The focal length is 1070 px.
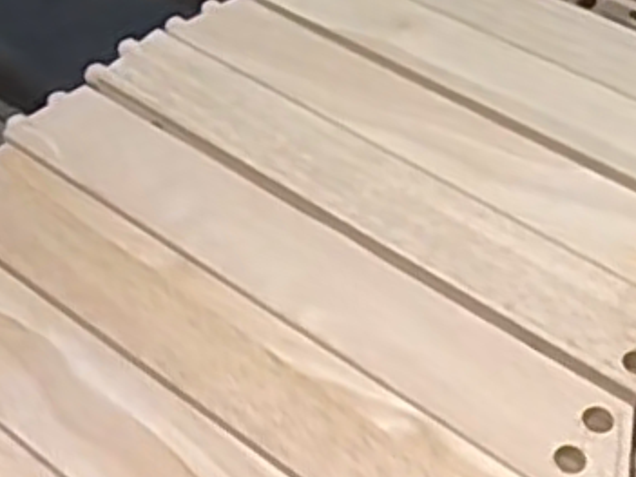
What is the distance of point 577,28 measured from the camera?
0.501 metres

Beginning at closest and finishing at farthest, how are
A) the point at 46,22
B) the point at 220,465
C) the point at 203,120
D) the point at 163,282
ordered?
the point at 220,465 < the point at 163,282 < the point at 203,120 < the point at 46,22

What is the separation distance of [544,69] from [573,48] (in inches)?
0.89

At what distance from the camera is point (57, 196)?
0.436m

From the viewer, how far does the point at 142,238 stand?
0.417 metres

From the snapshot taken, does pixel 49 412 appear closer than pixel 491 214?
Yes

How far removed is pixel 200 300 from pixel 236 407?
49 mm

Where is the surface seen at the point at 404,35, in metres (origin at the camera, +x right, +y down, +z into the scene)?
(0.041, -0.095, 0.499)

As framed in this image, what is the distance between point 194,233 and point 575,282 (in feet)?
0.478

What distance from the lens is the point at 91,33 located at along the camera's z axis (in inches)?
89.87

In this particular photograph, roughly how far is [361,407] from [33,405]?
0.366 feet

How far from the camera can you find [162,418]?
0.362 m

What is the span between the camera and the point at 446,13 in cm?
50.7

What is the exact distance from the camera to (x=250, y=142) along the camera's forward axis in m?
0.451

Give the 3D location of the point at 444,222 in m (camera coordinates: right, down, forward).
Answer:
(0.049, -0.006, 0.414)

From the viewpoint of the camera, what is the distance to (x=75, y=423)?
362 millimetres

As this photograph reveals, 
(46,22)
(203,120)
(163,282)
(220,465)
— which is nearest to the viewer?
(220,465)

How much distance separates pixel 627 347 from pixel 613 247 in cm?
4.8

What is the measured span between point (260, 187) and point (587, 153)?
0.135m

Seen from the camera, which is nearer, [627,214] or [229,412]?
[229,412]

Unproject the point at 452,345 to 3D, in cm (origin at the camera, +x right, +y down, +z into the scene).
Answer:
(4.7, 3.7, 37.3)

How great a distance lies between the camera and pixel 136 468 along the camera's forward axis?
0.349 meters

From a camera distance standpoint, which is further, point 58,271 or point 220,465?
point 58,271
